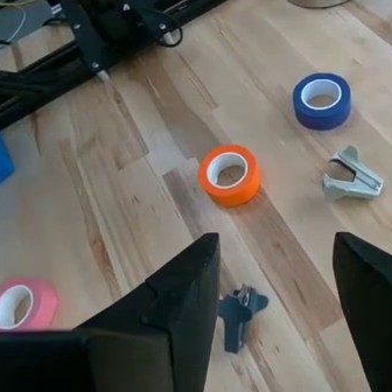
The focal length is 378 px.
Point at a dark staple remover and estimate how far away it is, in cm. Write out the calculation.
Pixel: (239, 312)
Opposite edges: (224, 336), (252, 287)
Size in pixels = √((252 − 224)² + (336 − 287)²) = 56 px
Real size ≈ 5.0 cm
Depth = focal length × real size ÷ size in pixels = 378 × 5.0 ÷ 56 = 33.8 cm
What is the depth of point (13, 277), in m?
0.417
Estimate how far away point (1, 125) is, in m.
0.537
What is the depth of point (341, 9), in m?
0.501
